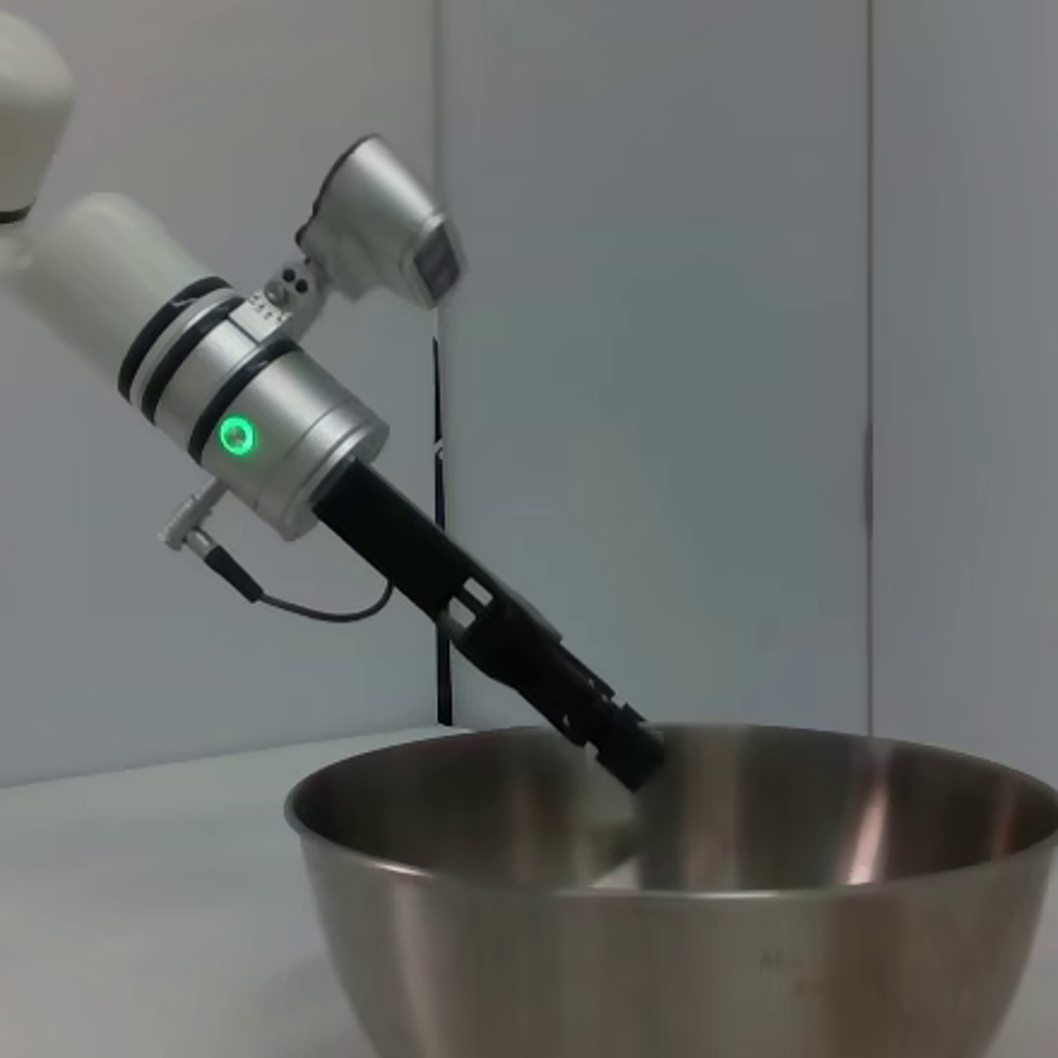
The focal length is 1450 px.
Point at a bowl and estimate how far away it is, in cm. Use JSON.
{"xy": [698, 965], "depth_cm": 32.6}
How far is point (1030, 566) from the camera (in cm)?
65.9
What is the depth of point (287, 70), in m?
0.958
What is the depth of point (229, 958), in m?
0.560
